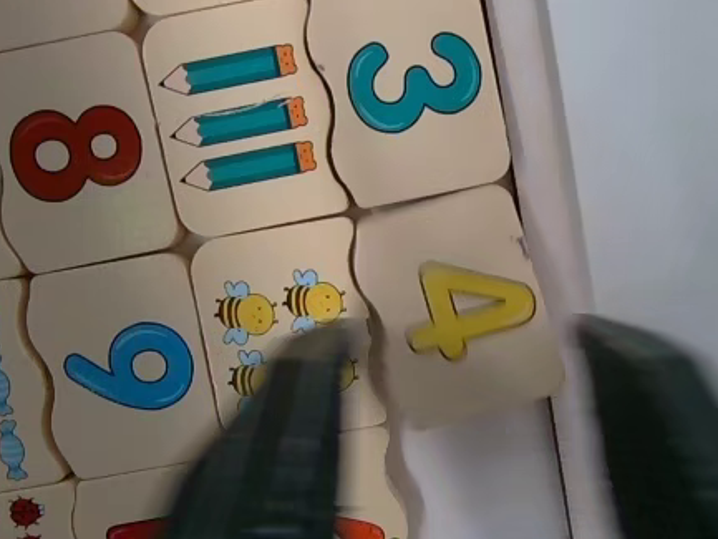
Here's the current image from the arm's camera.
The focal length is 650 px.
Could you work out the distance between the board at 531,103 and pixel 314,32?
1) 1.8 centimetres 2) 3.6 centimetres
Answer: 2) 3.6 centimetres
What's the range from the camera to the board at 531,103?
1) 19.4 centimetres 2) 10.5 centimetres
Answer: 2) 10.5 centimetres
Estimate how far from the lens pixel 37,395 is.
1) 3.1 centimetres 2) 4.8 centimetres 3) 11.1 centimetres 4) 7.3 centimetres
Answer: 3) 11.1 centimetres
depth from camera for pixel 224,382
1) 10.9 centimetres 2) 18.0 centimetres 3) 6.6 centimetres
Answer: 1) 10.9 centimetres
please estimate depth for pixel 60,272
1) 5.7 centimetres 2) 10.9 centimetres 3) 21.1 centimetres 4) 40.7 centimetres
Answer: 2) 10.9 centimetres
